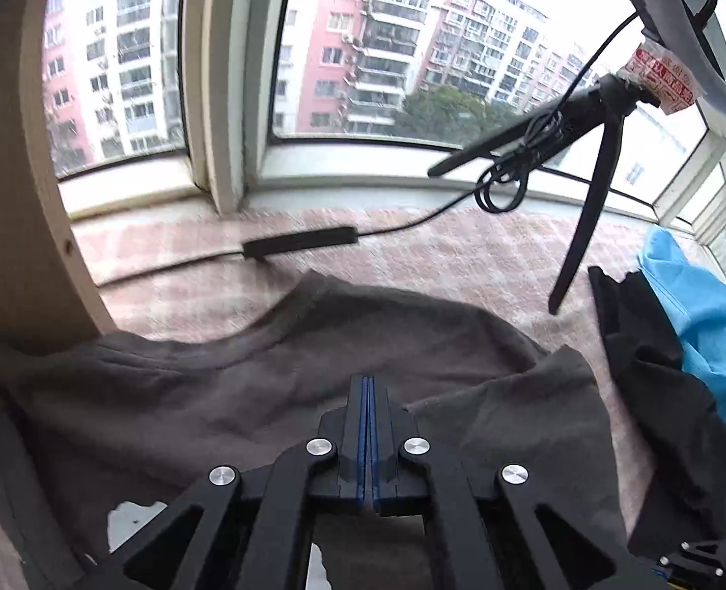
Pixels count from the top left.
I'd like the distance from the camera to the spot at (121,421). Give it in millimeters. 112 millimeters
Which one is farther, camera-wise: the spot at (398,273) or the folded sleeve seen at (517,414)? the spot at (398,273)
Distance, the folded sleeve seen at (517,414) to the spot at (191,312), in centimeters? 20.0 centimeters
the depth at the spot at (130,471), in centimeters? 10.3 centimeters
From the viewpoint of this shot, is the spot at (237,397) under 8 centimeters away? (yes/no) no
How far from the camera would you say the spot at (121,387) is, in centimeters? 11.7 centimeters
